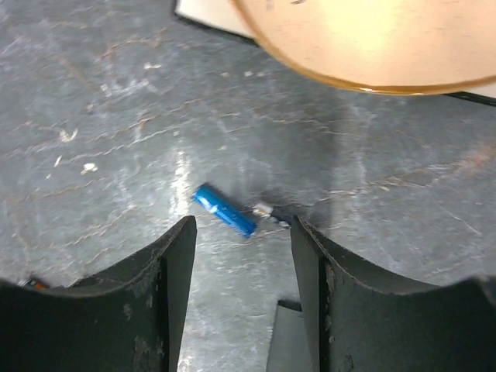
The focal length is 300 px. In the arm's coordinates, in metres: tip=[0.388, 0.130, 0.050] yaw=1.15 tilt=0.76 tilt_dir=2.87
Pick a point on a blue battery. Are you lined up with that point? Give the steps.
Blue battery: at (205, 195)
Spot straight below the gripper: (250, 208)
Gap right in the picture ≈ -0.025 m
Gap up in the picture ≈ 0.010 m
Picture right, in the arm's axes = (cos(yaw), sin(yaw)) = (cos(1.15), sin(1.15)) = (0.408, 0.913)
Picture up, in the arm's axes = (-sin(yaw), cos(yaw)) = (-0.913, 0.408)
Move = gap right · picture right + gap up · picture up = -0.025 · (0.408, 0.913) + 0.010 · (-0.913, 0.408) = (-0.019, -0.019) m
Goal = tip + move = (0.388, 0.130) + (-0.019, -0.019) = (0.369, 0.111) m
Length of the move = √((-0.019)² + (-0.019)²) = 0.027 m
Lined up (within 0.02 m)? 0.027 ≥ 0.02, so no
